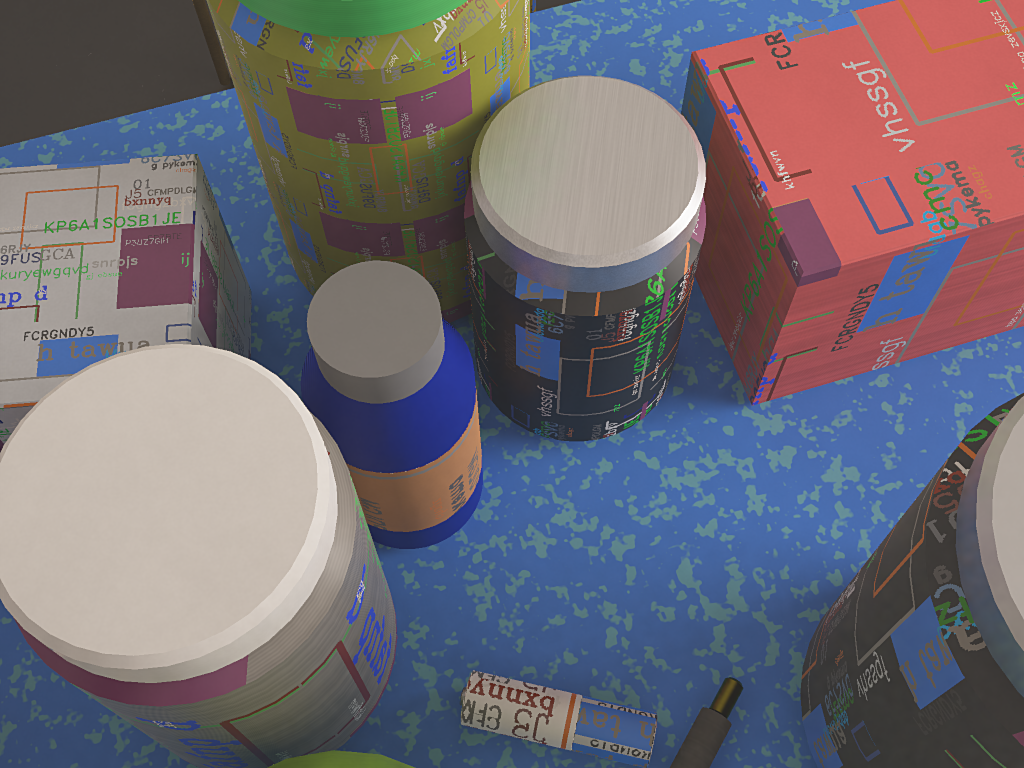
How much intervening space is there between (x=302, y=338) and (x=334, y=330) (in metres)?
0.11

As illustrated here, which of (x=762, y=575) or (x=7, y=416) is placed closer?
(x=7, y=416)

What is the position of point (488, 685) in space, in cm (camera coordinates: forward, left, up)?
(32.0, 0.6, -7.9)

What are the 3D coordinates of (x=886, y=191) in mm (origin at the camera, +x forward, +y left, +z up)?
(312, -95, 49)

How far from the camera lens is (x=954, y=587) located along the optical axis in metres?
0.22

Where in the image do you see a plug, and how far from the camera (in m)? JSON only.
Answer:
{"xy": [709, 728], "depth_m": 0.319}

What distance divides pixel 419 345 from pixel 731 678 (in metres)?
0.13

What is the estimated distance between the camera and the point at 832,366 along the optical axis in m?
0.36

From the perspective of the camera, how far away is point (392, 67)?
270 mm

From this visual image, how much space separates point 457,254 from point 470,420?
0.06m

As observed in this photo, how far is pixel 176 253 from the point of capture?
0.31 meters

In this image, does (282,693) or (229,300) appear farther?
(229,300)

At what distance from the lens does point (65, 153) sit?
41.4cm

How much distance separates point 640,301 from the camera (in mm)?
293

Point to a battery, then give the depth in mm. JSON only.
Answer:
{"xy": [558, 718], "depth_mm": 315}

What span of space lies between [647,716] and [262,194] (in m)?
0.21

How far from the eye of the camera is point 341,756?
0.27 metres

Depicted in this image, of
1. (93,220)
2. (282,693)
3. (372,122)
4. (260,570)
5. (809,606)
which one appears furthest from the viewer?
(809,606)

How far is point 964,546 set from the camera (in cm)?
21.3
